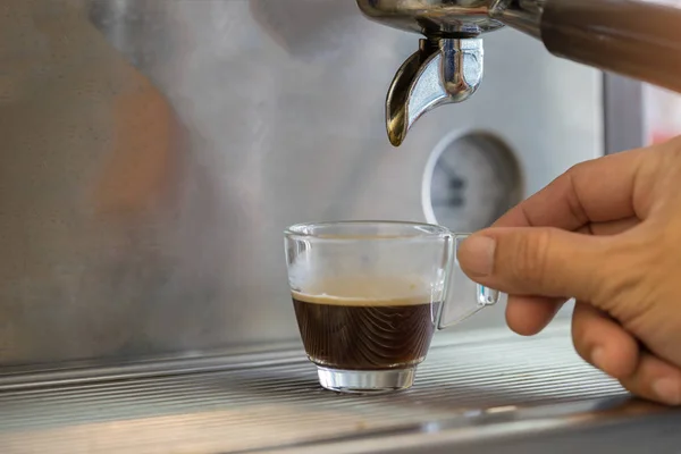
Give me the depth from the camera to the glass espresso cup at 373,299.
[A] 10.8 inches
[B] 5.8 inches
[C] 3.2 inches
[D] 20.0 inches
[D] 20.0 inches
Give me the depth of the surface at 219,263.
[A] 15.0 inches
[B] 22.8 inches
[B] 22.8 inches
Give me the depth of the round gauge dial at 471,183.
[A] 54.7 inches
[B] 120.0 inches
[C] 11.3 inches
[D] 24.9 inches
[D] 24.9 inches
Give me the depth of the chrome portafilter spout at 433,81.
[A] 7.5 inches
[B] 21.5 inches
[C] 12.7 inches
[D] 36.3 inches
[B] 21.5 inches
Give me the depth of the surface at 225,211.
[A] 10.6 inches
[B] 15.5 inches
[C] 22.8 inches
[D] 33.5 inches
[C] 22.8 inches
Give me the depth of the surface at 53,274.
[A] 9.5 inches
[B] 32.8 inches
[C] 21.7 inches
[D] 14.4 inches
[C] 21.7 inches
